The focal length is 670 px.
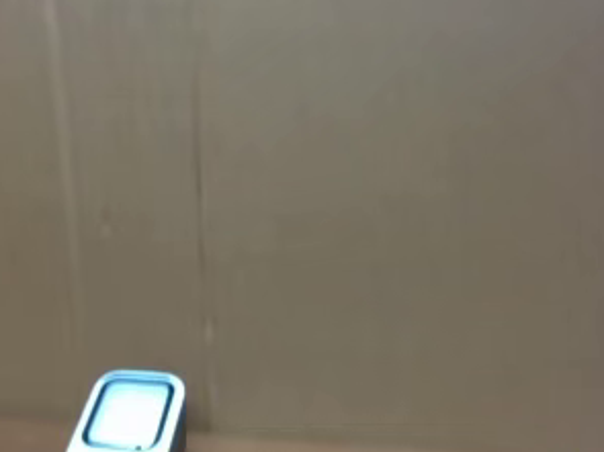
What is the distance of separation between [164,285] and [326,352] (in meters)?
0.177

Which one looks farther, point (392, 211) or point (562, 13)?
point (392, 211)

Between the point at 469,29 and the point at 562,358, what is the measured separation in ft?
1.010

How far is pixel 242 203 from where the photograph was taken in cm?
63.6

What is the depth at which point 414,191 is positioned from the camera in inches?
24.11

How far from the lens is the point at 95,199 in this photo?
656 mm

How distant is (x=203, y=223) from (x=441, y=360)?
0.866 feet

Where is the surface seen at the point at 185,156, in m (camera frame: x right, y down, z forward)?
(-0.113, -0.066, 0.631)

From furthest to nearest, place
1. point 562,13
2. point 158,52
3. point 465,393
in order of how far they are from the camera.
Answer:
point 465,393, point 158,52, point 562,13

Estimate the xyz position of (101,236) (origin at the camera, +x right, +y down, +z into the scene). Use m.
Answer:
(-0.207, 0.011, 0.666)

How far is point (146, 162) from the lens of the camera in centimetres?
63.8

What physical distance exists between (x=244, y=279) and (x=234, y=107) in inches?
6.59

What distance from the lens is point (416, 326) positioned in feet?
2.127

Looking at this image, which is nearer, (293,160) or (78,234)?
(293,160)

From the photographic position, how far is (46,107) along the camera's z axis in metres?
0.636

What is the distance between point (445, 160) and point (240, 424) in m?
0.343

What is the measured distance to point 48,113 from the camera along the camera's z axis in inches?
25.09

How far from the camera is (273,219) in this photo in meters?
0.636

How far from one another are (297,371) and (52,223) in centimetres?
29.8

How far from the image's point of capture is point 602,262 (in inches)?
24.00

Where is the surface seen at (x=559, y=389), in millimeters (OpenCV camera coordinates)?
(238, 154, 647)

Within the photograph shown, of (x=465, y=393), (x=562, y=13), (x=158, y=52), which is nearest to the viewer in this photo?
(x=562, y=13)

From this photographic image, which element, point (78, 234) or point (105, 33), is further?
point (78, 234)
